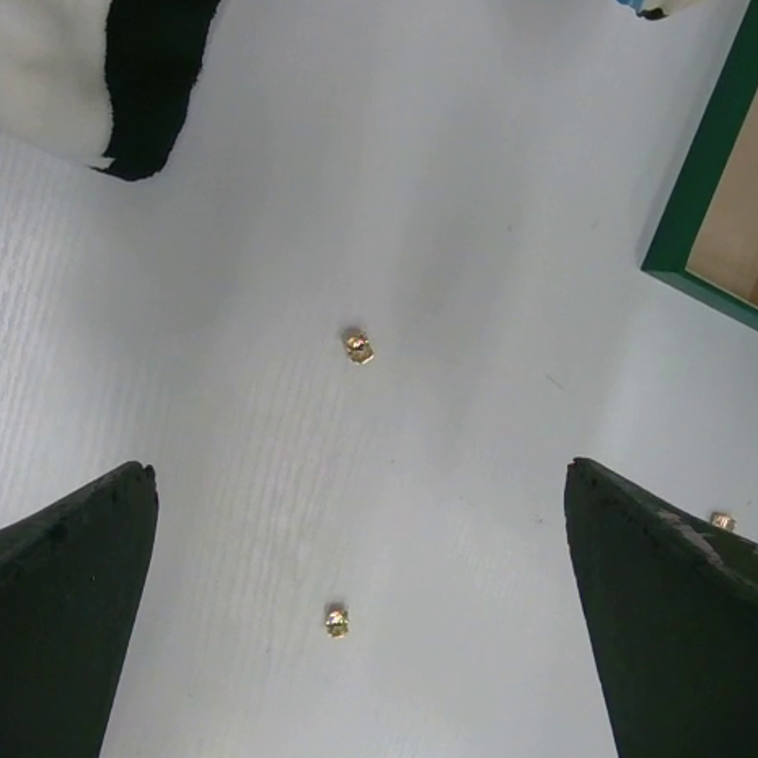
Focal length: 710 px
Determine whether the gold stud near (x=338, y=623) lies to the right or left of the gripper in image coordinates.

left

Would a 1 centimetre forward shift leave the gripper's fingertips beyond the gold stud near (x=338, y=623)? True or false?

false

